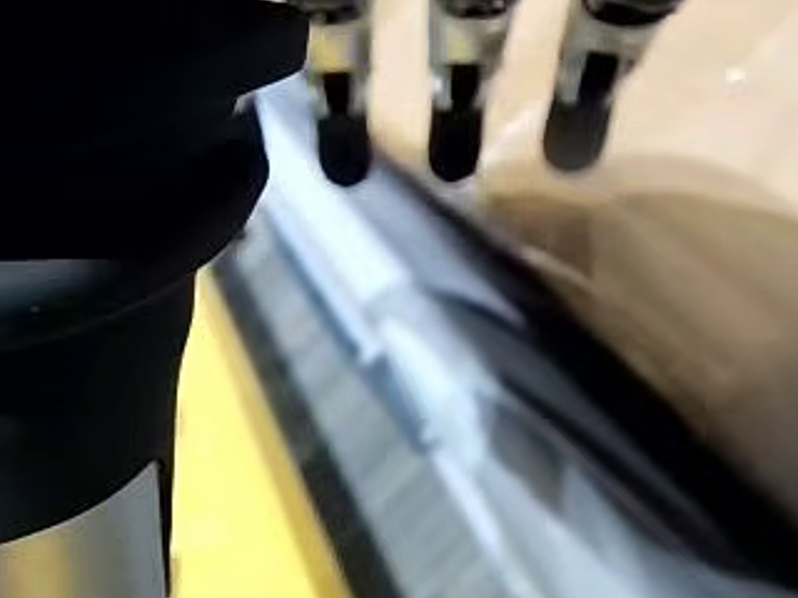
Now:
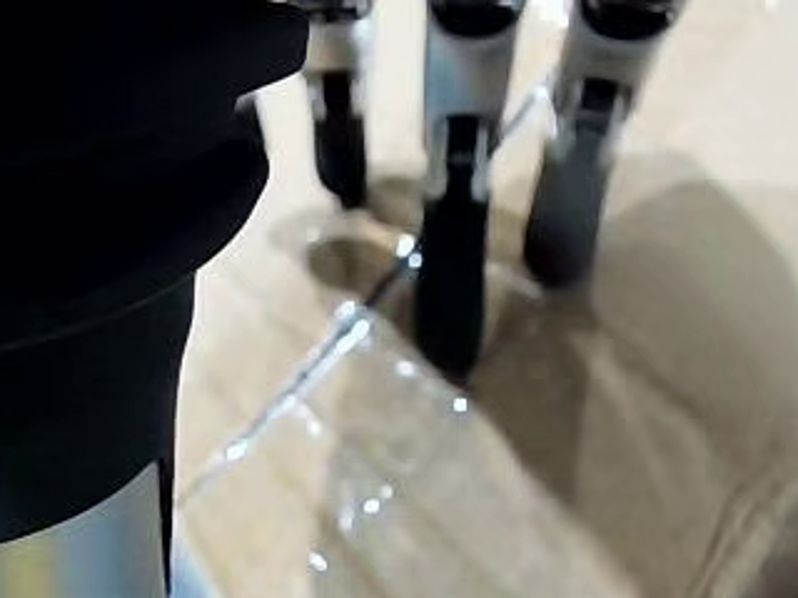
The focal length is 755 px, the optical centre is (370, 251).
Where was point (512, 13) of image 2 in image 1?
on the gripper
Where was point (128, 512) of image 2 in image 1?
on the gripper
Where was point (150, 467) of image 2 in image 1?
on the gripper
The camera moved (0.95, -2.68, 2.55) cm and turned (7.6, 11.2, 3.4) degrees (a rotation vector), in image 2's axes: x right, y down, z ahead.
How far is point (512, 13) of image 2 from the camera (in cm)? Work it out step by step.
Same point in image 1: it moves with the camera, so can't triangulate
Estimated depth: about 11.8 cm
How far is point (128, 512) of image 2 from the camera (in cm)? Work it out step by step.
Same point in image 1: it moves with the camera, so can't triangulate
Estimated depth: about 8.2 cm
